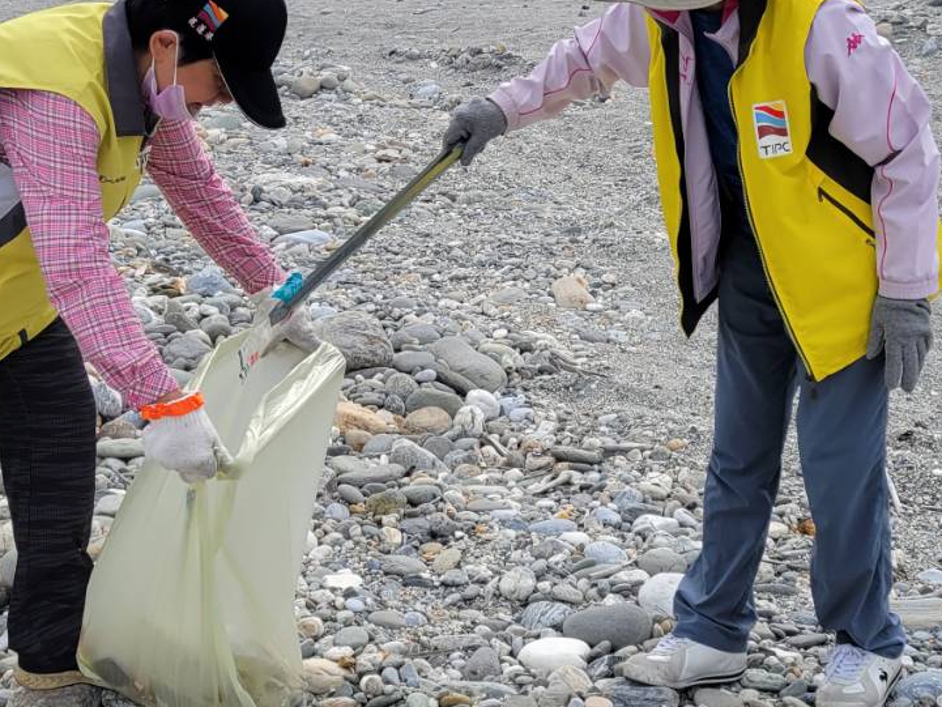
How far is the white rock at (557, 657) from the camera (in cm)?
310.1
